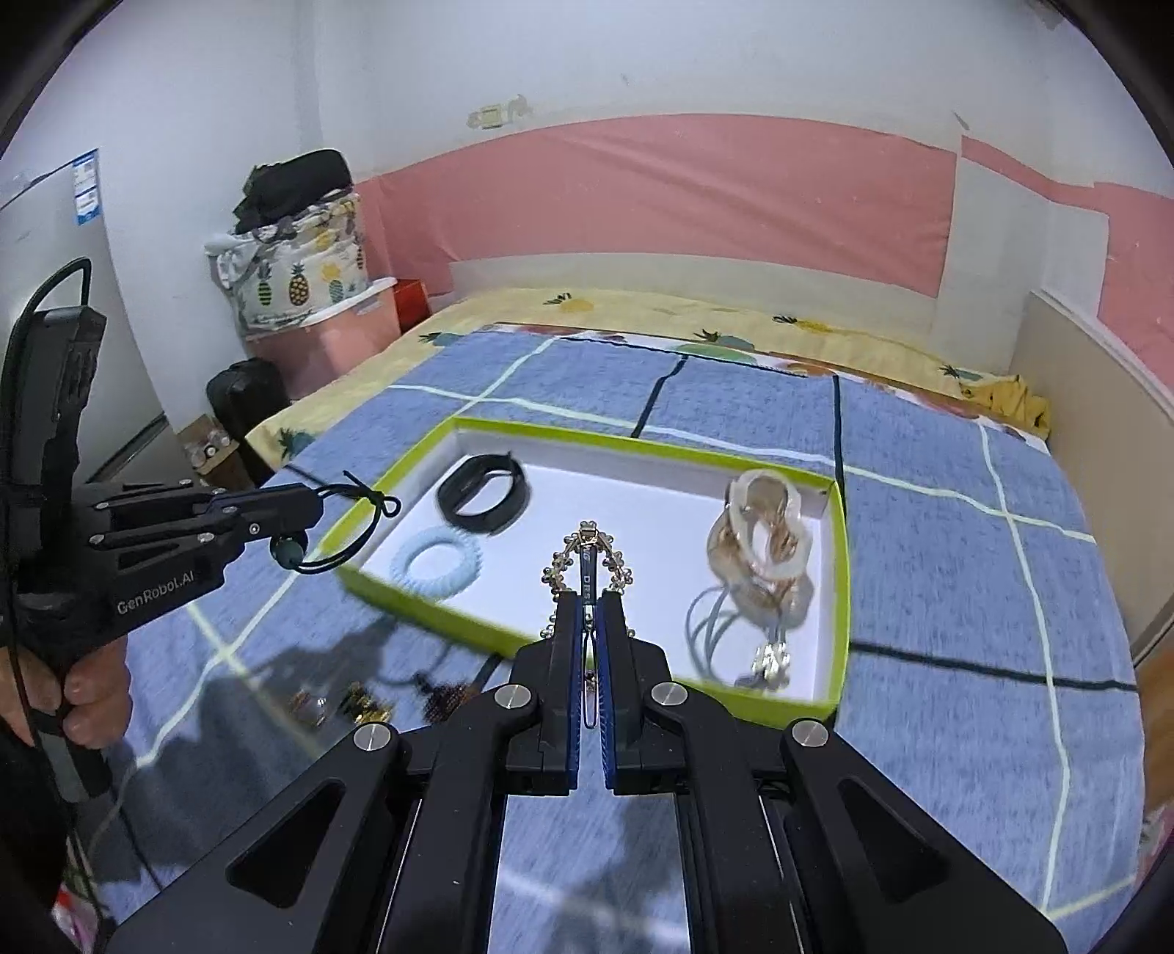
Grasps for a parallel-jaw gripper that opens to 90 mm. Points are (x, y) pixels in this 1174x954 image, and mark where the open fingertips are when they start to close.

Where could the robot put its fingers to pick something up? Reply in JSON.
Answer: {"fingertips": [[737, 660], [796, 678]]}

